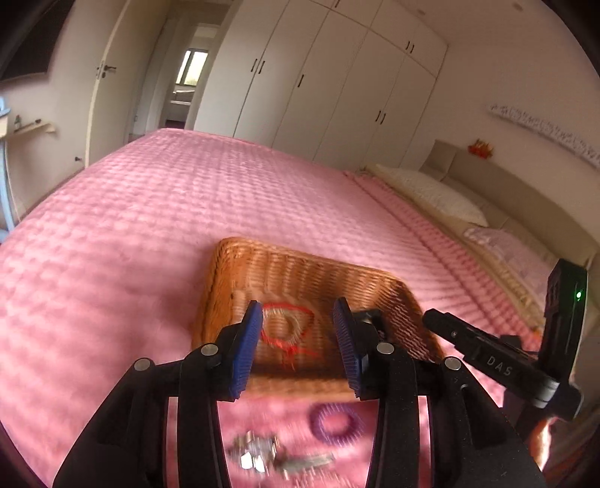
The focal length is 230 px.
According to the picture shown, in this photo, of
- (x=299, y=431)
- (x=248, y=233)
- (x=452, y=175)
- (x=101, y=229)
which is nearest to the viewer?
(x=299, y=431)

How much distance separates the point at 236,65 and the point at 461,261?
1.985 meters

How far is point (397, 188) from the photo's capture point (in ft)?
4.143

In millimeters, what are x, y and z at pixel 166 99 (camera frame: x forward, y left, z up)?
(2589, 2071, 2305)

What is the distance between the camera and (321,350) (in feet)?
0.795

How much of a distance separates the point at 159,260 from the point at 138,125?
3758 mm

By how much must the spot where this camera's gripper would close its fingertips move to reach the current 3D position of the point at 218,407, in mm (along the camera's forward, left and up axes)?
(29, 72, -106)

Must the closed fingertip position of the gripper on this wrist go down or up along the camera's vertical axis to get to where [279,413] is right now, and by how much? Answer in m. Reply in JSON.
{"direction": "down", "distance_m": 0.120}

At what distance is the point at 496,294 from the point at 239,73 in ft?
6.983

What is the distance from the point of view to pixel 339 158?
2094 millimetres

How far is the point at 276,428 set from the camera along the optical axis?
0.532 ft

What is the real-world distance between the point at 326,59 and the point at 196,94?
1.275 m

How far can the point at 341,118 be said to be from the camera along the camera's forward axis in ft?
6.083

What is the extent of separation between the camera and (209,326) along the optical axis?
0.168m

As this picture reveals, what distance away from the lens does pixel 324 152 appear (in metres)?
2.026

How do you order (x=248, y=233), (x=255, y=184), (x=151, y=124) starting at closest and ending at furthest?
1. (x=248, y=233)
2. (x=255, y=184)
3. (x=151, y=124)

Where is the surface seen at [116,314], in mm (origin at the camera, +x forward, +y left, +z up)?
(181, 195, -70)

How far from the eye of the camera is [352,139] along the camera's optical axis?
2.006 m

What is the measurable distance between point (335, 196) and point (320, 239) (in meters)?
0.400

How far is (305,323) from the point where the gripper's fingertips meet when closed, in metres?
0.143

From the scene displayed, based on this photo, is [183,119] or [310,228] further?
[183,119]

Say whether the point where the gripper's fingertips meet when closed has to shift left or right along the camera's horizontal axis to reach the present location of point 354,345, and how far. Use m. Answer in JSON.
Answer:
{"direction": "right", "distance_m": 0.022}

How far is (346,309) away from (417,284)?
475 millimetres

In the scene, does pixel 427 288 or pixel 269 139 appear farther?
pixel 269 139

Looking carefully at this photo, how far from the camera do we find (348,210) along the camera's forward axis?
74.1 cm

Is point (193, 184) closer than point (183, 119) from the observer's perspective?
Yes

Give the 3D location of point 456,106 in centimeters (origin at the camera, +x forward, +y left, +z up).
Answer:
(151.6, -150.5, 135.5)
